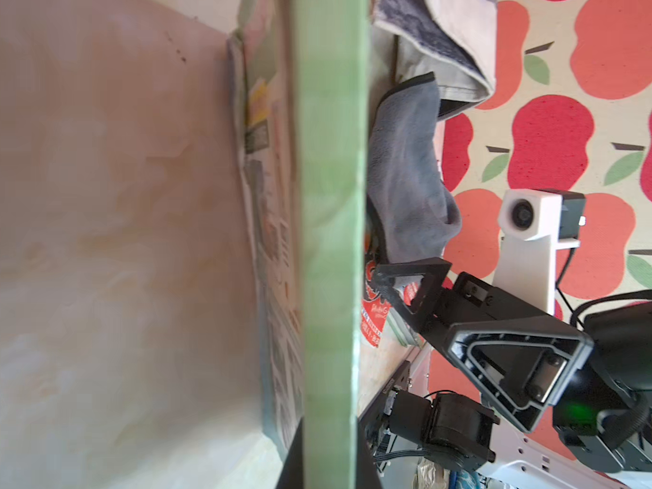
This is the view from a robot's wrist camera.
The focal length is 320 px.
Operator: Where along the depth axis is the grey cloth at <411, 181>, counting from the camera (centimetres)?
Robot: 40.0 cm.
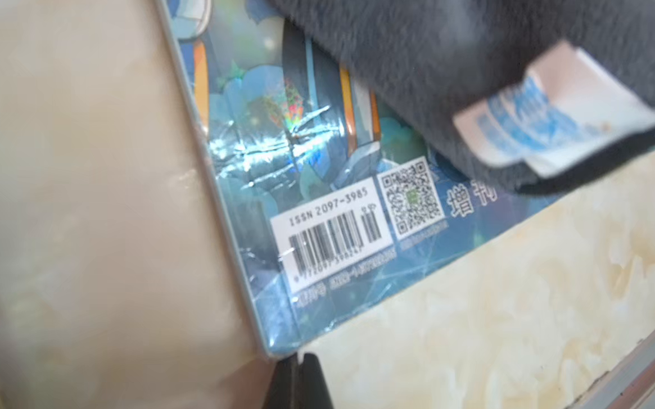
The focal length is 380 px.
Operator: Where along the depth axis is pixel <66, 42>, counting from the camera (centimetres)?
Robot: 7.8 cm.
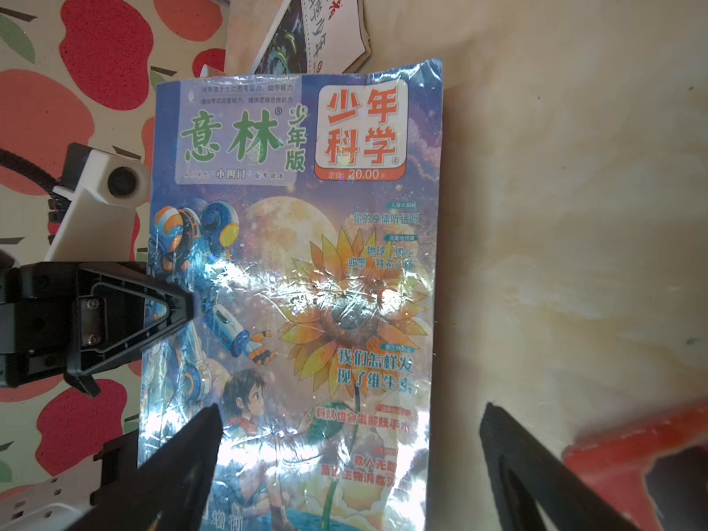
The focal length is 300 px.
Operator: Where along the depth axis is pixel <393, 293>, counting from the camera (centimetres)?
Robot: 15.2 cm.
